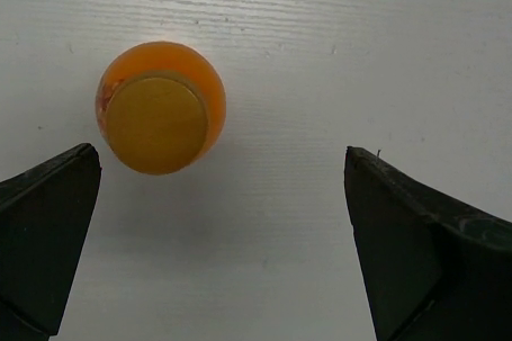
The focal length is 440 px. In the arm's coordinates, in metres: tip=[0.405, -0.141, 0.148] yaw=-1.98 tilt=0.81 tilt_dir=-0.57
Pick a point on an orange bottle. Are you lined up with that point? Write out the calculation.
Orange bottle: at (160, 92)
Going straight down, the gripper lands at: (213, 145)
Error right in the picture ~ -0.020 m
Error up in the picture ~ 0.020 m
Picture right, in the arm's axes = (cos(yaw), sin(yaw)) = (cos(-1.98), sin(-1.98)) = (-0.398, -0.917)
Picture up, in the arm's axes = (-sin(yaw), cos(yaw)) = (0.917, -0.398)
Move = error right * picture right + error up * picture up = -0.020 * (-0.398, -0.917) + 0.020 * (0.917, -0.398) = (0.026, 0.010) m
Goal = tip + move = (0.405, -0.141) + (0.026, 0.010) = (0.431, -0.131) m
Distance to move = sqrt(0.026**2 + 0.010**2) = 0.028 m
Lined up (within 0.02 m)? 0.028 >= 0.02, so no
